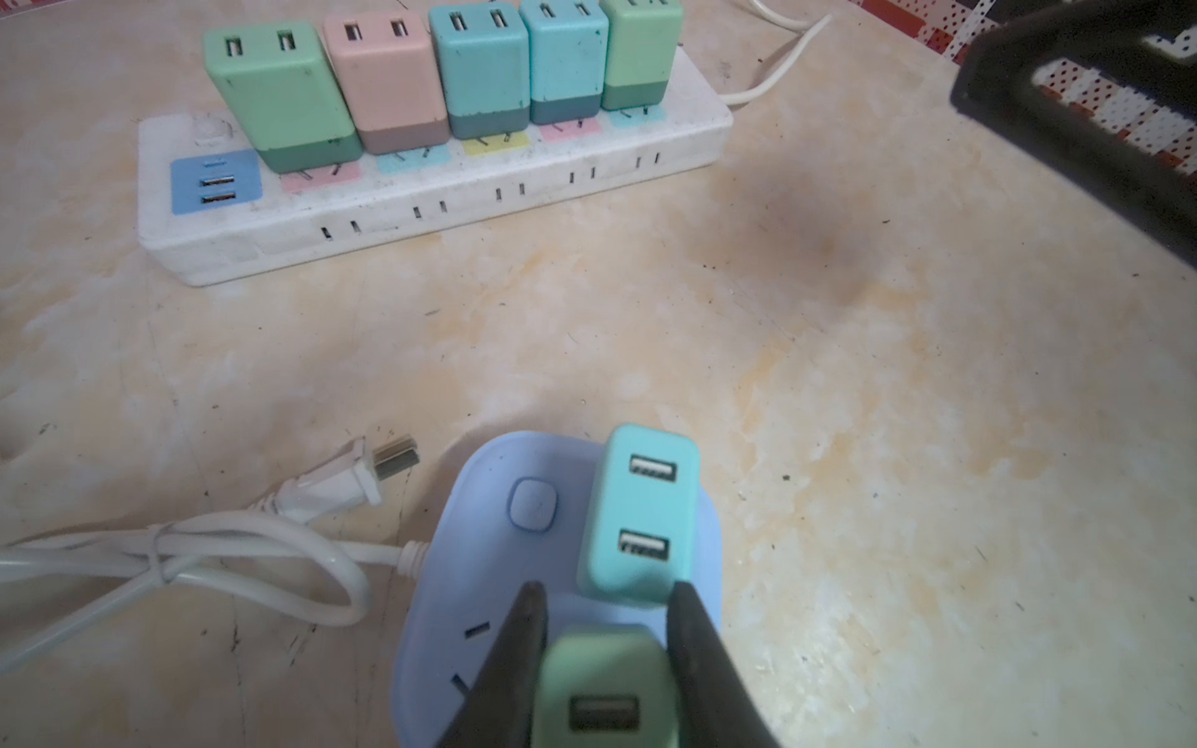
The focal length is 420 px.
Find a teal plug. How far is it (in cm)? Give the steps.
Location: (638, 541)
Endpoints: (589, 507), (695, 525)
Size in the image = sqrt((695 - 589)^2 + (525 - 507)^2) = 108 px
True size: about 2.7 cm
Distance = focal length * true size / size in the image = 420 * 2.7 / 108 = 10.5 cm
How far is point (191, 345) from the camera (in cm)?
18.6
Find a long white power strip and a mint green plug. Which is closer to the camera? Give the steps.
Long white power strip: pixel (293, 219), depth: about 18.9 cm
Mint green plug: pixel (605, 702), depth: about 6.5 cm
Depths: 6.5 < 18.9
Closer to the camera: mint green plug
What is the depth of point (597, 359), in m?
0.208
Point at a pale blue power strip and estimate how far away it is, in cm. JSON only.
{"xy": [513, 520], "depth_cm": 14.2}
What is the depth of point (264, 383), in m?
0.183
